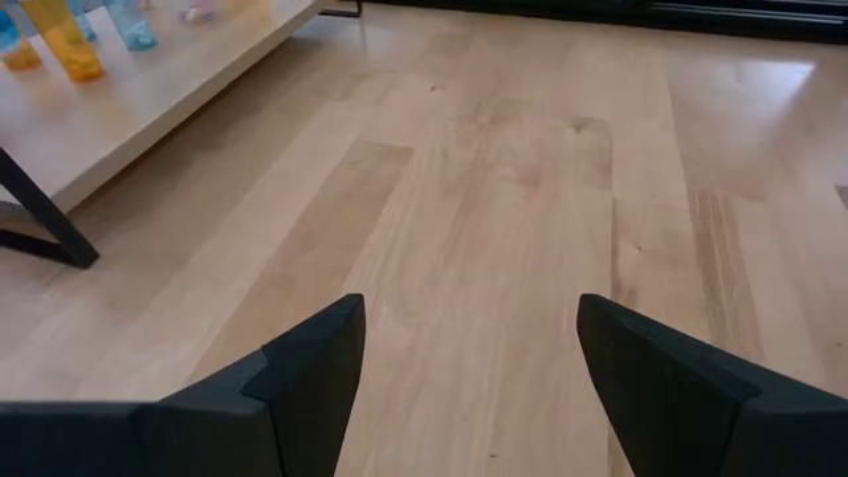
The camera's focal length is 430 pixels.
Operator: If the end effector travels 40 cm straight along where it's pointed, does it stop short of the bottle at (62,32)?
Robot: no
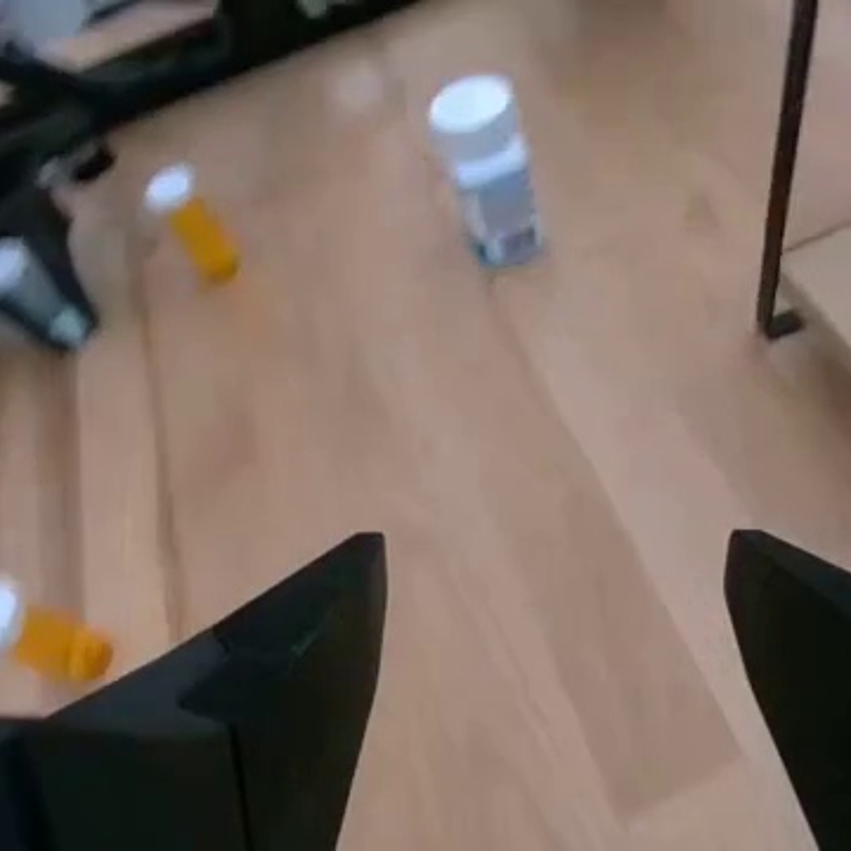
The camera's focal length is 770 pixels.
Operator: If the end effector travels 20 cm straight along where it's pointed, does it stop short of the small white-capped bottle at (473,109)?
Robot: yes
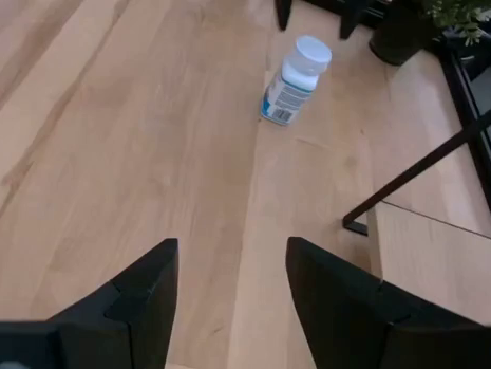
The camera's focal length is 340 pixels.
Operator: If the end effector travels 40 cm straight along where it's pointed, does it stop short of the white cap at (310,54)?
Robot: no
